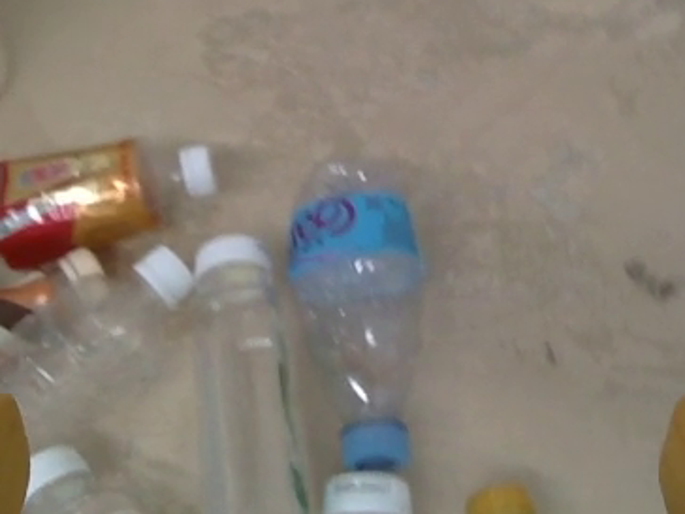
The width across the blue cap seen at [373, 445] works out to 2.1 centimeters.
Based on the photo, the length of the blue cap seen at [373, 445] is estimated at 3.0 centimeters.
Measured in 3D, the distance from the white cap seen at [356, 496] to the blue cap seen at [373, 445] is 2.4 centimeters.
